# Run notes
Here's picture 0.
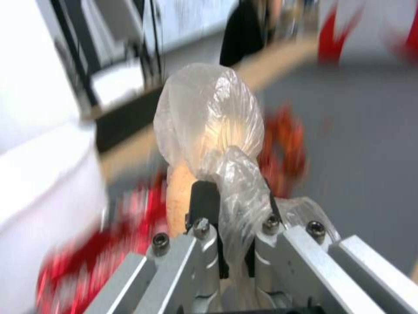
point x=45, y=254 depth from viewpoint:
20.7 cm.
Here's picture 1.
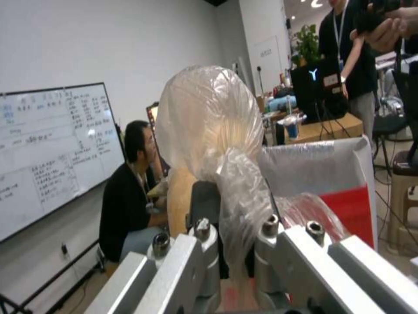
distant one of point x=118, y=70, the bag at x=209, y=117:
Point x=118, y=70.
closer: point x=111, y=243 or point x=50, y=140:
Point x=111, y=243.
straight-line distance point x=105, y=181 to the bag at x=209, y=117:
270.1 cm.
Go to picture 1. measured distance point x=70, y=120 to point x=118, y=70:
98.4 cm.
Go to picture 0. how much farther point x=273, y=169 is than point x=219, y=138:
14.8 cm.
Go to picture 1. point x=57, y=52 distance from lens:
228.8 cm.
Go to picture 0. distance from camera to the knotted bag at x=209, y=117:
15.0 cm.
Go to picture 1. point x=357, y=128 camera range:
134.4 cm.
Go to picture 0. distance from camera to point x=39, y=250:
20.1 cm.
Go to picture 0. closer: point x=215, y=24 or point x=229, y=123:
Point x=229, y=123.
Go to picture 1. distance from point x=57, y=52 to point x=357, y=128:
288.0 cm.
